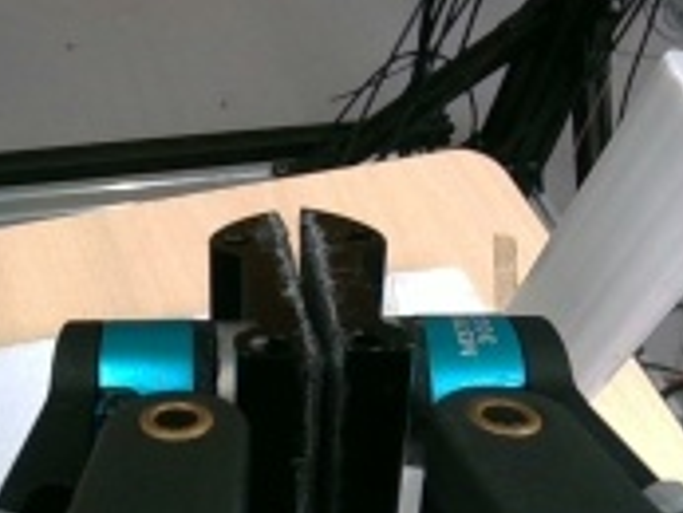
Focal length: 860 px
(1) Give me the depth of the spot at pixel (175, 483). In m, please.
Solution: 0.065 meters.
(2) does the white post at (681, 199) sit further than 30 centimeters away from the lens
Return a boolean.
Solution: False
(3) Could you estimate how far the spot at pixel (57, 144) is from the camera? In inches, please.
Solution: 54.0 inches.
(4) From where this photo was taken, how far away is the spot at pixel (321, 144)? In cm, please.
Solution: 145.4 centimeters.
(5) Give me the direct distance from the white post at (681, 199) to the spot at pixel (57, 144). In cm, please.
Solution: 136.0 centimeters.
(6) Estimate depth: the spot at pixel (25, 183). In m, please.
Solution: 1.280 meters.
